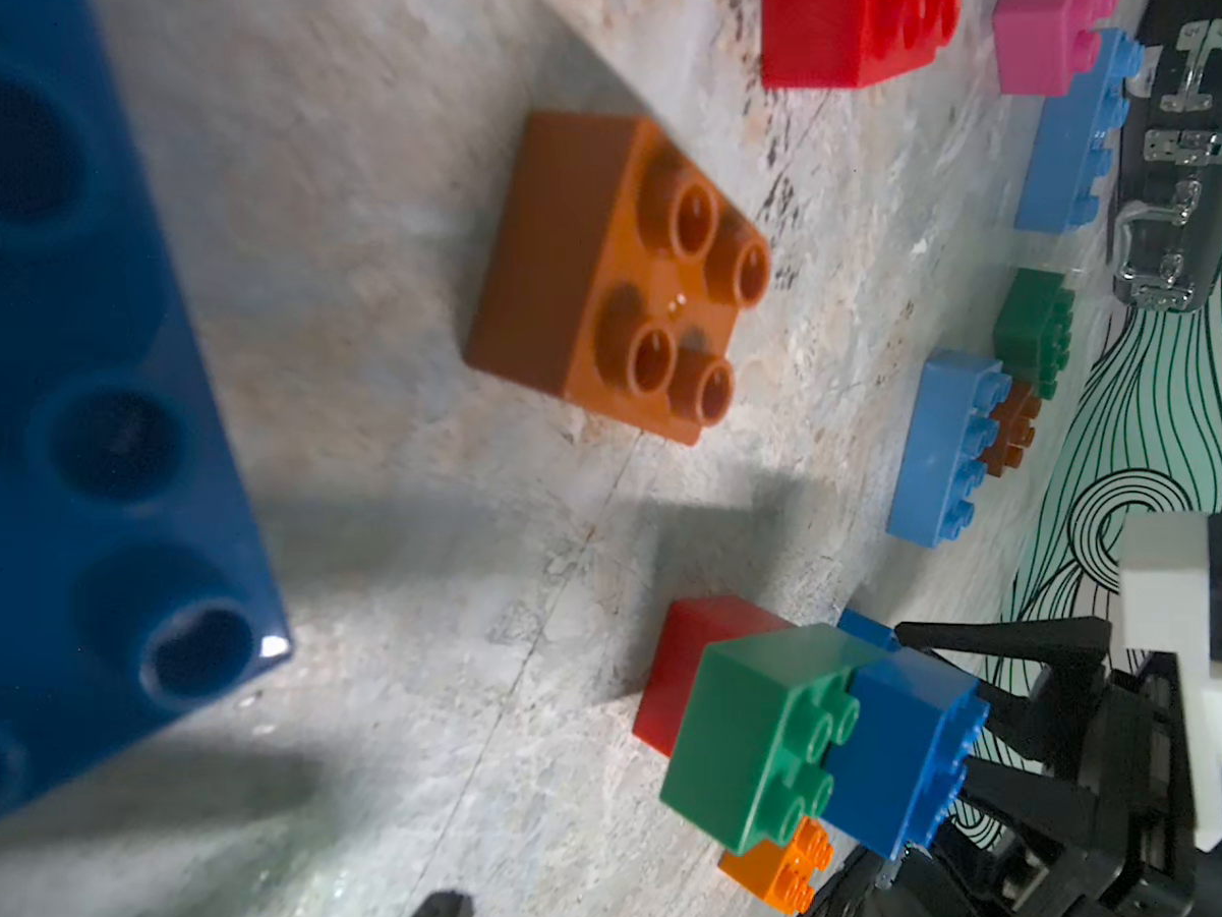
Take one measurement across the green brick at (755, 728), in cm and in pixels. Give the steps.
Physical size: about 2.7 cm
Edges: (689, 702), (824, 756)
Apparent size = sqrt((824 - 689)^2 + (756 - 702)^2) = 145 px
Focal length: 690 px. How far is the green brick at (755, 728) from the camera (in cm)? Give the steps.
Depth = focal length * physical size / apparent size = 690 * 2.7 / 145 = 12.8 cm
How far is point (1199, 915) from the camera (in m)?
0.223
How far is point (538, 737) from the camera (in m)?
0.133
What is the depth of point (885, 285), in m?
0.200
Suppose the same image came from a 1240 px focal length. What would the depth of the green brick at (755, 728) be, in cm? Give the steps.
Depth = focal length * physical size / apparent size = 1240 * 2.7 / 145 = 23.1 cm
